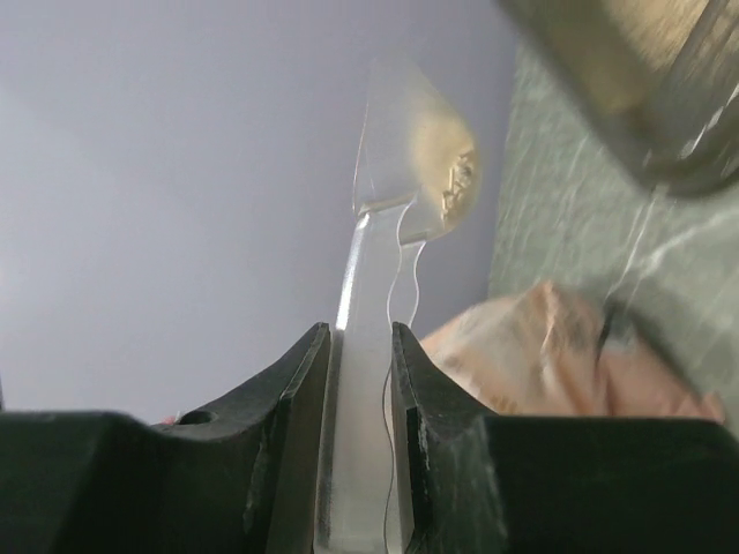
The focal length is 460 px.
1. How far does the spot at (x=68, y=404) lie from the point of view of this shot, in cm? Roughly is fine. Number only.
84
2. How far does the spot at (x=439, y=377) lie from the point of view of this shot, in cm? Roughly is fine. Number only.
9
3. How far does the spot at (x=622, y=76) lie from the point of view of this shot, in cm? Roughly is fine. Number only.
32
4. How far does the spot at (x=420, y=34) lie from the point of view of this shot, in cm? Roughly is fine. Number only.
68
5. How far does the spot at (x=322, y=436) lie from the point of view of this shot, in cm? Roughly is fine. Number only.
13
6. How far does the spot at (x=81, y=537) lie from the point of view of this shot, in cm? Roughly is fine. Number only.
3
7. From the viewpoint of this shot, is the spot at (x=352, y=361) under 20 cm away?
yes
